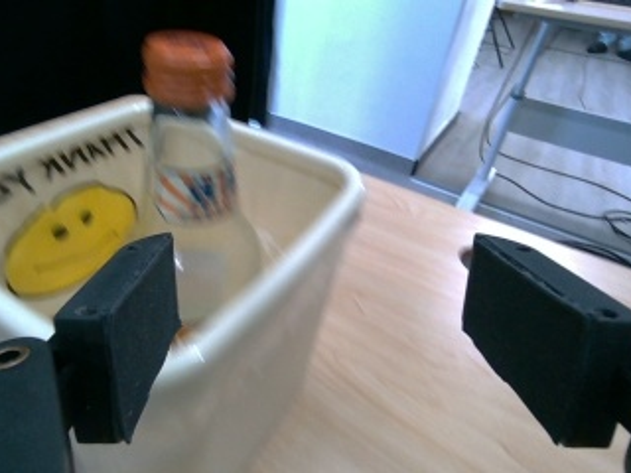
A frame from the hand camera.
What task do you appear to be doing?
I seem to be putting a bottle into a bin or taking it out, though one photo doesn't show which.
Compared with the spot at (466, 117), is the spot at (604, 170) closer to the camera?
Yep.
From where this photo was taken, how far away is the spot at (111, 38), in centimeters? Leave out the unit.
138.4
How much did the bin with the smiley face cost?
I can't tell what the bin cost from a photo.
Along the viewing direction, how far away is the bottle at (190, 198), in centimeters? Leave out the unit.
14.8
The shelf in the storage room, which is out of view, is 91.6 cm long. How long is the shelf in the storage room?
The shelf in the storage room is 91.6 cm long.
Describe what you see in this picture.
Between two black gripper fingers there is a light wooden table with a whitish bin on it that has a yellow smiley face and holds a clear, capped bottle, with a metal-legged table and cables on the floor behind.
